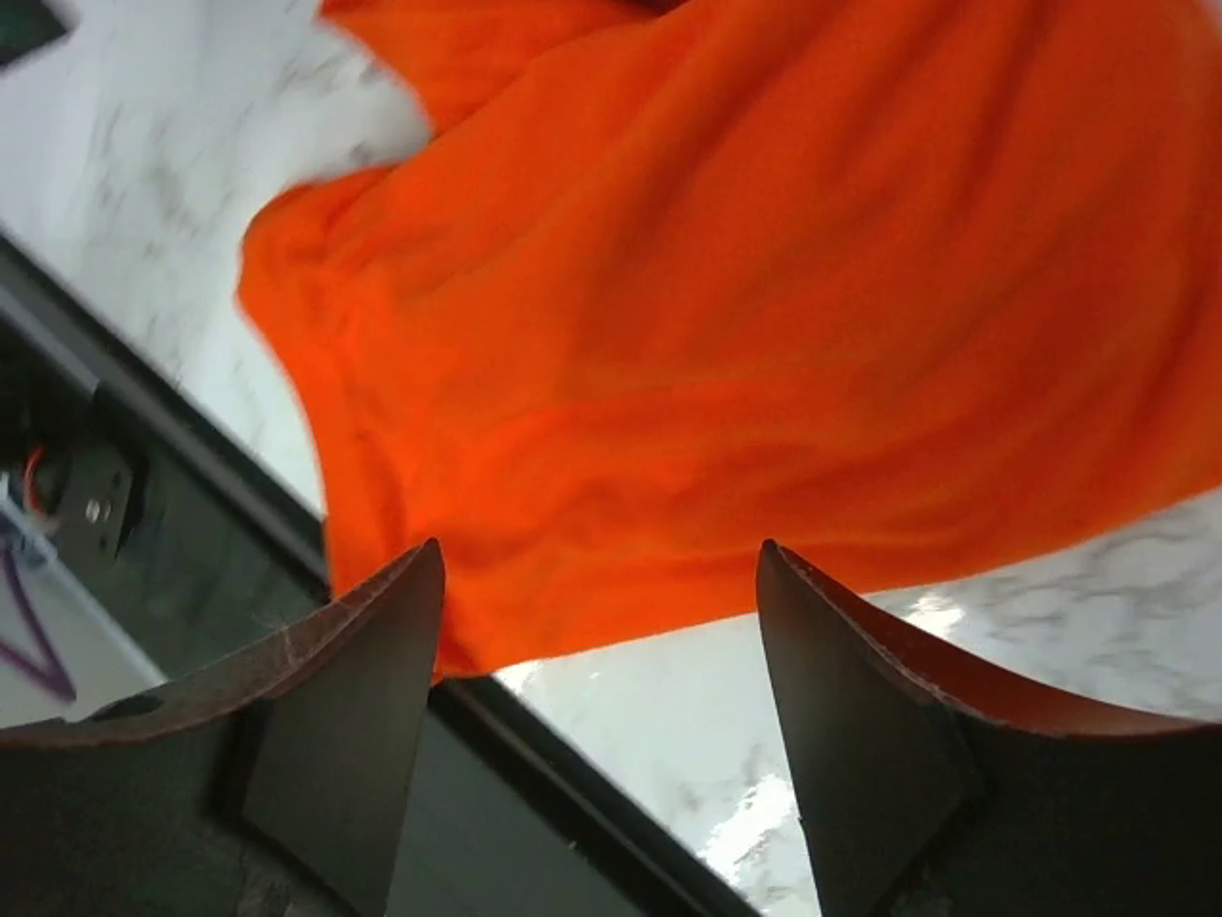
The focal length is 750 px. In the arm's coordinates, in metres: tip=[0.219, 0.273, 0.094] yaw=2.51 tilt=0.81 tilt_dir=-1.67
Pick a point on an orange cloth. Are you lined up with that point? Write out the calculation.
Orange cloth: at (846, 281)
Where the gripper would land if lowered straight down: (720, 489)
Gap right in the image ≈ 0.032 m
Gap up in the image ≈ 0.057 m
Image right, in the arm's axes = (cos(yaw), sin(yaw)) = (cos(2.51), sin(2.51)) = (-0.807, 0.590)
Image up, in the arm's axes = (-sin(yaw), cos(yaw)) = (-0.590, -0.807)
Move = gap right × image right + gap up × image up = 0.032 × (-0.807, 0.590) + 0.057 × (-0.590, -0.807) = (-0.059, -0.027) m
Target = tip + move = (0.219, 0.273) + (-0.059, -0.027) = (0.160, 0.246) m
Distance to move = √((-0.059)² + (-0.027)²) = 0.065 m
Lined up (within 0.02 m)? 0.065 ≥ 0.02, so no
